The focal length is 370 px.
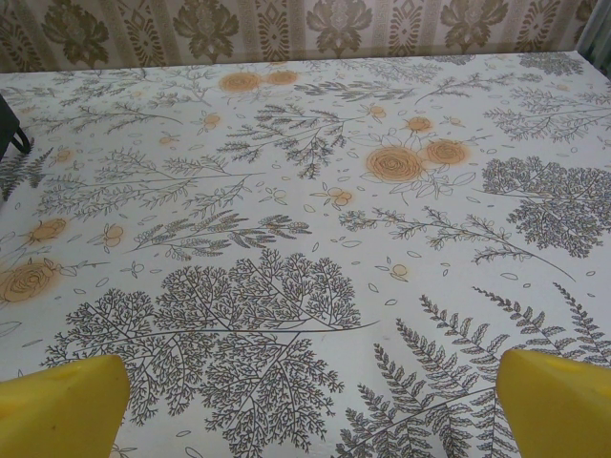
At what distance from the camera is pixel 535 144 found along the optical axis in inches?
10.91

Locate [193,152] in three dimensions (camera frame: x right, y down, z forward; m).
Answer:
(-0.088, -0.059, 0.285)

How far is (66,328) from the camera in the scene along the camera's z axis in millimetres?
189

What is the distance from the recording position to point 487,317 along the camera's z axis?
186 millimetres

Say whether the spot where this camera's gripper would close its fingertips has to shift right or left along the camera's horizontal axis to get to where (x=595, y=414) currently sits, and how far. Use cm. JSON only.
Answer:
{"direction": "right", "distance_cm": 4.9}

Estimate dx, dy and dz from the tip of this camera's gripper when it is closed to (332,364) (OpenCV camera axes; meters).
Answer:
(0.010, 0.027, 0.080)

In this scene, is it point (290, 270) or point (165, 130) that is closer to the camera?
point (290, 270)

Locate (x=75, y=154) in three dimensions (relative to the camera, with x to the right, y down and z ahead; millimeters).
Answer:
(-182, -58, 289)

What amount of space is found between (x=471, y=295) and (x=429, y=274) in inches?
0.93

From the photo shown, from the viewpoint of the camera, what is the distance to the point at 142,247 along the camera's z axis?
223 millimetres

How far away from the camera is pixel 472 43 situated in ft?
1.349

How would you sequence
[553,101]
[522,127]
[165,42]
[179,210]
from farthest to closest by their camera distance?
1. [165,42]
2. [553,101]
3. [522,127]
4. [179,210]

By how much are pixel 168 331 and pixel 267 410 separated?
0.065 meters

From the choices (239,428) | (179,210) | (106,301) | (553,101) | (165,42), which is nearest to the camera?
(239,428)

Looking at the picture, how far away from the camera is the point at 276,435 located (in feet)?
0.505

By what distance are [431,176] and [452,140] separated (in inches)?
1.85

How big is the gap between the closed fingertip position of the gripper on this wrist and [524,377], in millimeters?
49

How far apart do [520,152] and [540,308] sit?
134 millimetres

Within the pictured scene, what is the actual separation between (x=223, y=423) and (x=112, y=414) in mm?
81

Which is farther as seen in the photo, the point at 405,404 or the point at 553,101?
the point at 553,101

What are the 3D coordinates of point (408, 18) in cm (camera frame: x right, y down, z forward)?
(10.6, -22.3, 39.2)

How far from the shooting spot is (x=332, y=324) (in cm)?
18.6

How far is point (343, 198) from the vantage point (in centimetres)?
24.5

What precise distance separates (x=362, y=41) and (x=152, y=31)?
0.229 metres

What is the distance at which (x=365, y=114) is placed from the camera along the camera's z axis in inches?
12.25

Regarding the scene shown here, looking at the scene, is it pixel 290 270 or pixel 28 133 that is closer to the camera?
pixel 290 270

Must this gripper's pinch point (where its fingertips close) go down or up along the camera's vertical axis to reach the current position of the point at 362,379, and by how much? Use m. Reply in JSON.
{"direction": "down", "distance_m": 0.033}
